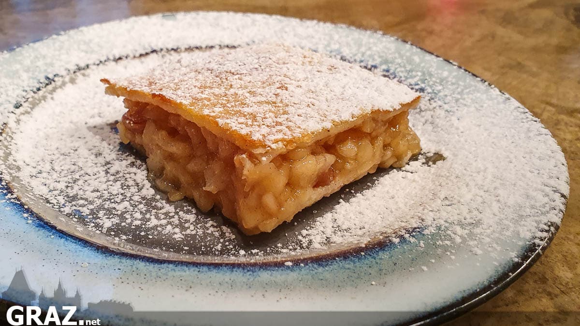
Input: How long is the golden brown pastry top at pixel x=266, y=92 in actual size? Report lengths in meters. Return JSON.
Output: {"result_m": 0.122}
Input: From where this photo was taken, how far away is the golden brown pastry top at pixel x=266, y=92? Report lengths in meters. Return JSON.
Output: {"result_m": 0.238}
